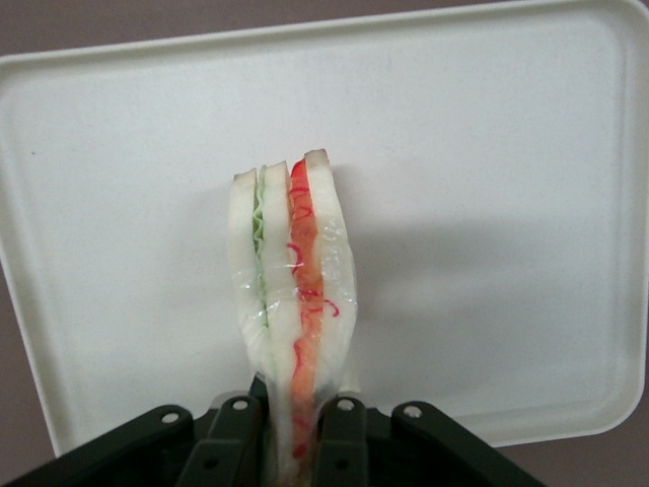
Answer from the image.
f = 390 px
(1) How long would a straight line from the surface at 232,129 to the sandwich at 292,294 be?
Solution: 12.6 cm
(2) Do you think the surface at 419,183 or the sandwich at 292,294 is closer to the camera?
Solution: the sandwich at 292,294
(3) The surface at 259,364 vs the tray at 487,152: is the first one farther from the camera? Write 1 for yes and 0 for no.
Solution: 0
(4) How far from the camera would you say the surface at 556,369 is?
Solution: 26.0 cm
